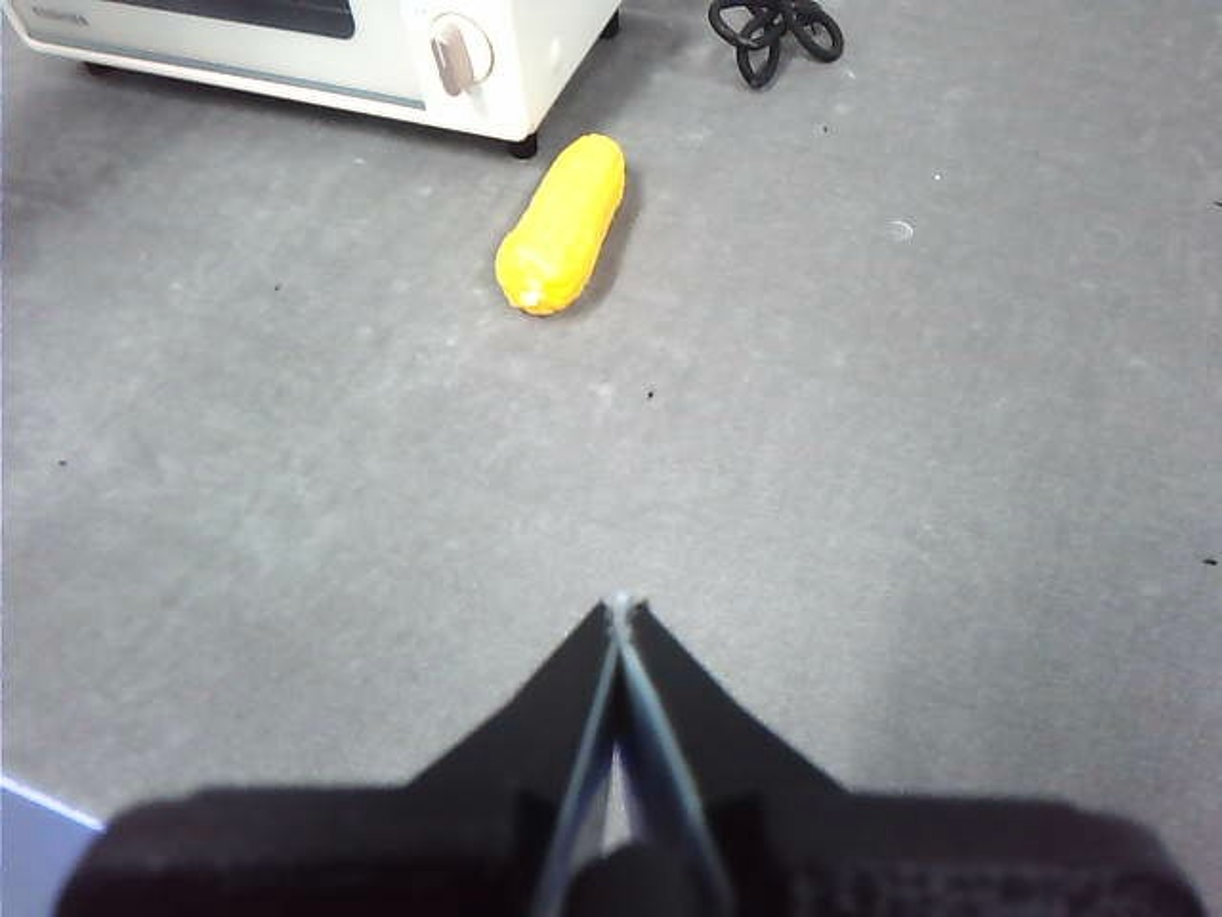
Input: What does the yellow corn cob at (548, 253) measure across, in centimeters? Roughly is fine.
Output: Somewhere near 4 centimeters.
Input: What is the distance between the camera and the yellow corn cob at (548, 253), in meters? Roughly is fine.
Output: It's about 0.42 meters away.
